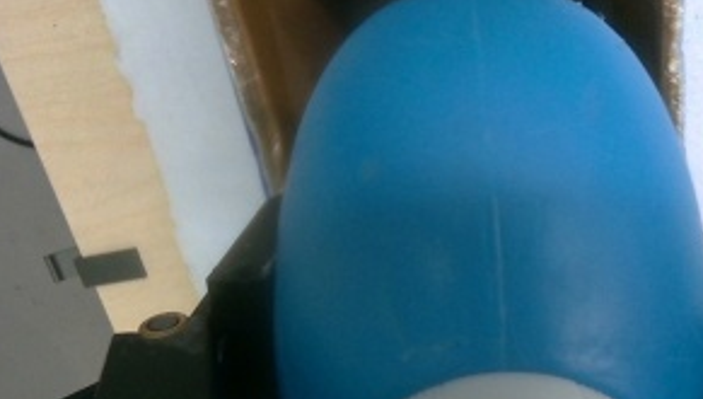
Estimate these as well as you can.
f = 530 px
[request] how far away is the point at (419, 209) from the camera in this shot
[reply] 6.4 cm
[request] Can you estimate how far the point at (655, 165) is from the point at (561, 230)?
[reply] 1.9 cm
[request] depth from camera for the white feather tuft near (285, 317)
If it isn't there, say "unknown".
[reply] unknown
[request] Where in the image do you see the blue bottle, and how far from the camera (in centimeters)? If it isn't there, say "unknown".
[reply] (491, 245), 6.1 cm
